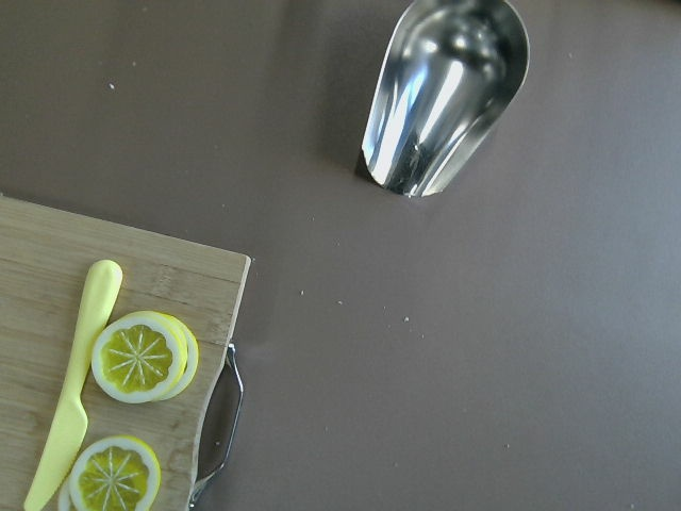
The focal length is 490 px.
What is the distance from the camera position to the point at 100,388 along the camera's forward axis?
334 mm

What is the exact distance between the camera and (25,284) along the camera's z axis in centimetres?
33.5

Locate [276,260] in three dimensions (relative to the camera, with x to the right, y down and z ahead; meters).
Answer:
(-0.049, 0.005, 0.366)

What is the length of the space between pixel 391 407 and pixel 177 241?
0.197 meters

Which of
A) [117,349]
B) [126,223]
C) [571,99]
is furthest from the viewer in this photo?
[571,99]

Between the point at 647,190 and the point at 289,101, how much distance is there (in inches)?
11.47

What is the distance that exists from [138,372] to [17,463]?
0.342 feet

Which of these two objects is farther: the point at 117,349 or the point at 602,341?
the point at 602,341

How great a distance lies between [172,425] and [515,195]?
0.303m

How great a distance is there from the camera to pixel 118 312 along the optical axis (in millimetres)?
337

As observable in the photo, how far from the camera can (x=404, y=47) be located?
35.0 centimetres

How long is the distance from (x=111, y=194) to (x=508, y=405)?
33.5 cm

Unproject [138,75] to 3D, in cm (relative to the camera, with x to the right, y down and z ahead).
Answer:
(-15.2, -13.4, 36.7)

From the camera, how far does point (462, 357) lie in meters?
0.373

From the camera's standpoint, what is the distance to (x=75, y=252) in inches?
13.35

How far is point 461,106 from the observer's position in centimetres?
35.8

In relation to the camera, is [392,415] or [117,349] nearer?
[117,349]

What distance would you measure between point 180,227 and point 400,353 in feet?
0.619

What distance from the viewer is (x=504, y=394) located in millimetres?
374

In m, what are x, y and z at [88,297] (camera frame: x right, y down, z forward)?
(-0.169, 0.029, 0.329)

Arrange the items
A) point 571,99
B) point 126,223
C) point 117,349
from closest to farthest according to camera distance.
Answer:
point 117,349
point 126,223
point 571,99

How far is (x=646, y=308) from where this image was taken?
0.386m
